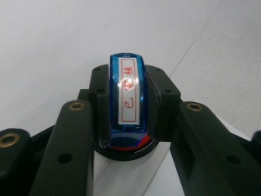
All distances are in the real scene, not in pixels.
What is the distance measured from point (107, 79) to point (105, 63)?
0.260 feet

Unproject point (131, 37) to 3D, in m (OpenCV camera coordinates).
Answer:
(0.001, -0.065, 0.192)

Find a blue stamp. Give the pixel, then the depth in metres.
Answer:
(129, 95), 0.104 metres

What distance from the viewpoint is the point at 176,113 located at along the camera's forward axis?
90 mm

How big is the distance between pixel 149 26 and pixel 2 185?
197 mm

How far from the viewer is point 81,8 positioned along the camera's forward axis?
19.7cm

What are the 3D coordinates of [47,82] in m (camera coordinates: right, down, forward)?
(-0.076, -0.014, 0.154)

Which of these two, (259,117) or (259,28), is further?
(259,28)

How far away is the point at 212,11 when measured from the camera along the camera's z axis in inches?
9.11

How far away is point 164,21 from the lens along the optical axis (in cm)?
21.0

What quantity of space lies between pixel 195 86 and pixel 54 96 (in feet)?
0.440

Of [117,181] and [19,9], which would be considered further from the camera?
[19,9]

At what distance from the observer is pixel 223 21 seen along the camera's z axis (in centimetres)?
22.7

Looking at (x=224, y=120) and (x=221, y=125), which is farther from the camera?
(x=224, y=120)

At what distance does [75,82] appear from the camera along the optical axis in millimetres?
159

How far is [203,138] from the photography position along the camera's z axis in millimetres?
64

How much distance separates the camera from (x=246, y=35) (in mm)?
223

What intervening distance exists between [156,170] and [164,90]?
0.080m
